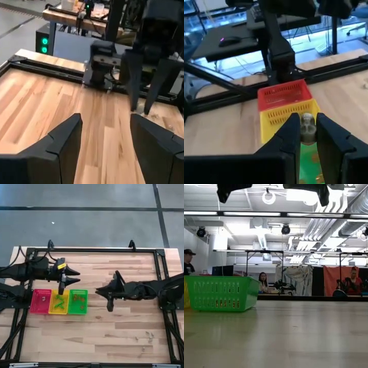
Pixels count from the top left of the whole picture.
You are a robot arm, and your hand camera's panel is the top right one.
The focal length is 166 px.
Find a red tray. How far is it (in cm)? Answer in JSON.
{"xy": [283, 94], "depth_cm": 55.5}
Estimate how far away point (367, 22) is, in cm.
309.7
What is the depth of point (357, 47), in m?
2.83
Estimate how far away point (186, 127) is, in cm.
52.0
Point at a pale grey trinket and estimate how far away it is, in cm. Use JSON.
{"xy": [306, 127], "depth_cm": 10.4}
